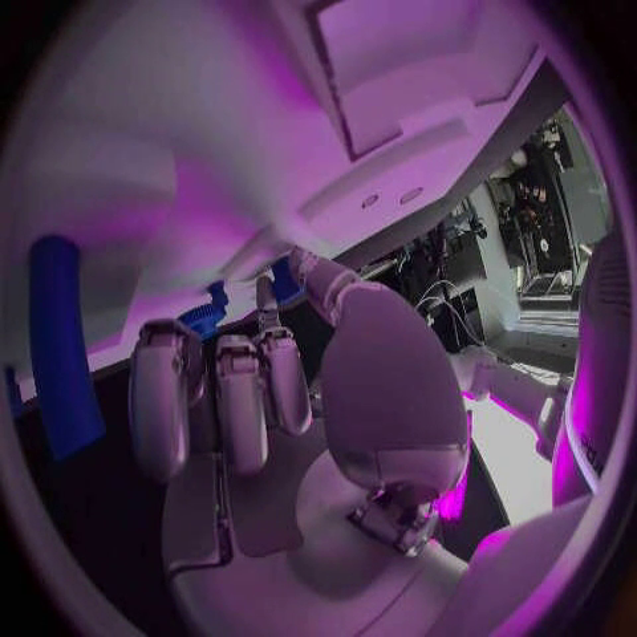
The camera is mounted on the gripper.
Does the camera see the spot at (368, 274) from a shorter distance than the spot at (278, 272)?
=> no
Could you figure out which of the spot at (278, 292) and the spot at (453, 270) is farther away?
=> spot at (453, 270)
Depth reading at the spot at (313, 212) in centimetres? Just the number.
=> 9.7
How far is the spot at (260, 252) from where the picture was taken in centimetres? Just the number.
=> 11.2
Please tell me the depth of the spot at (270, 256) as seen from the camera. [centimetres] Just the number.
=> 12.9
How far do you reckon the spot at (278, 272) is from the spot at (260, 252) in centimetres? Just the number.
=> 2.6
